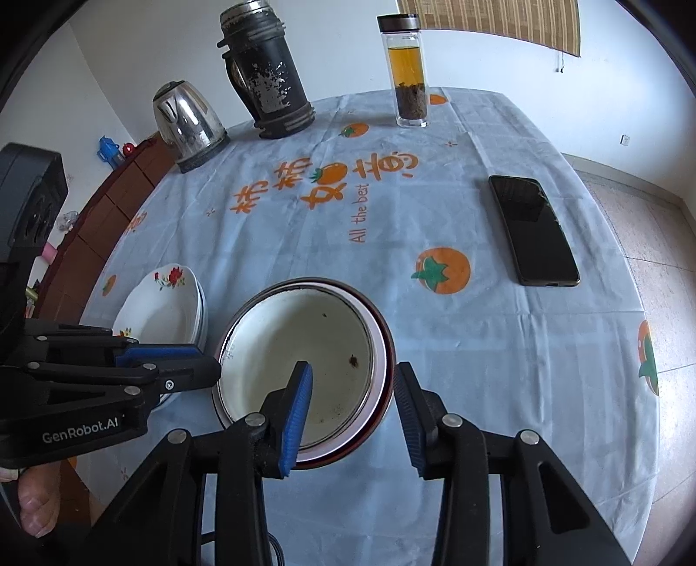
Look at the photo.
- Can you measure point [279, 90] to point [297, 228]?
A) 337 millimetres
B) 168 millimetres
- A
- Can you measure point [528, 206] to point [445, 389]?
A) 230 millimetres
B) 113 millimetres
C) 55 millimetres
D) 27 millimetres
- A
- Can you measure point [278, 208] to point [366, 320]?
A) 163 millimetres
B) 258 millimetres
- B
